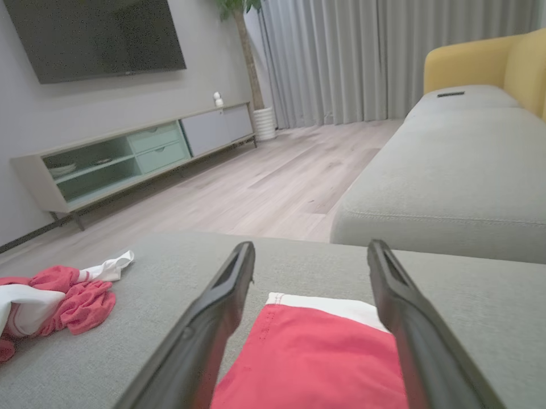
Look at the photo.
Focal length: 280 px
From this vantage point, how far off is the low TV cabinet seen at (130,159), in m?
2.242
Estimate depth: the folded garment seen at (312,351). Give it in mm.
198
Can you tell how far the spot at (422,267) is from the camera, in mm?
320
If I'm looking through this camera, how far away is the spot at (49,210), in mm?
1962
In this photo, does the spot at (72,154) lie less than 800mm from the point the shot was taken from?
no
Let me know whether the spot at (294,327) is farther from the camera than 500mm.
no
